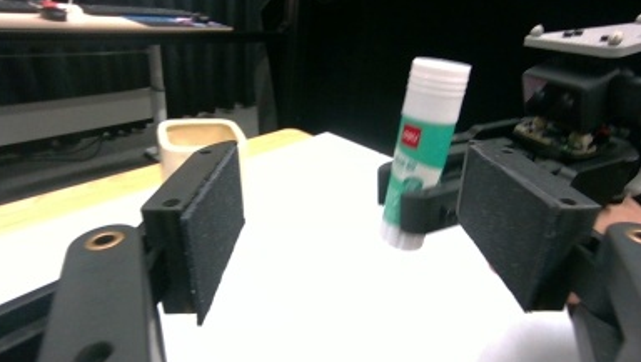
sensor-to-spot at pixel x=226, y=107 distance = 2.676 m
camera-nearest of the spot at pixel x=199, y=130 and the glue stick at x=419, y=149 = The glue stick at x=419, y=149
the spot at pixel x=261, y=114/the spot at pixel x=573, y=49 farther from lens = The spot at pixel x=261, y=114
depth to the spot at pixel x=307, y=124 = 1.624 m
